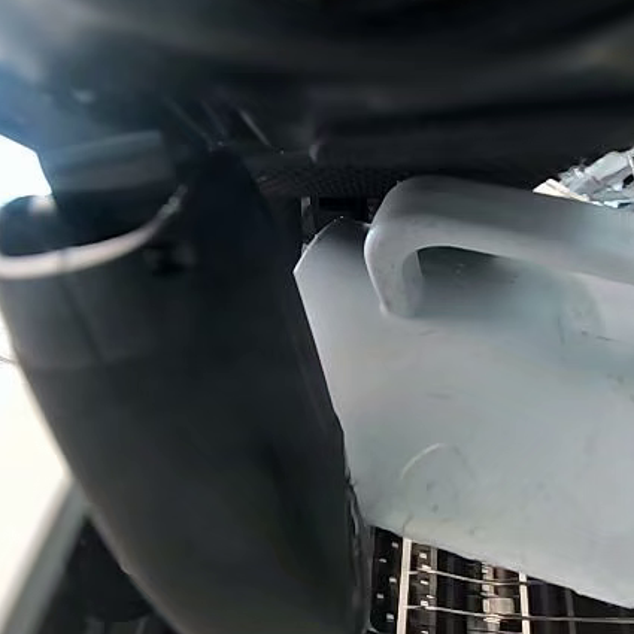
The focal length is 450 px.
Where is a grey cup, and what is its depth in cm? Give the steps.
Position in the image: (561, 461)
Edge pixels: (529, 575), (625, 210)
Size in the image = √((625 - 529)² + (575 - 210)²) = 377 px
Actual size ≈ 6.6 cm
Depth = focal length · actual size / size in the image = 450 · 6.6 / 377 = 7.9 cm
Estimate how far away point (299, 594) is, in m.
0.072
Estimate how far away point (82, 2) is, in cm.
4.5
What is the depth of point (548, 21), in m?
0.048
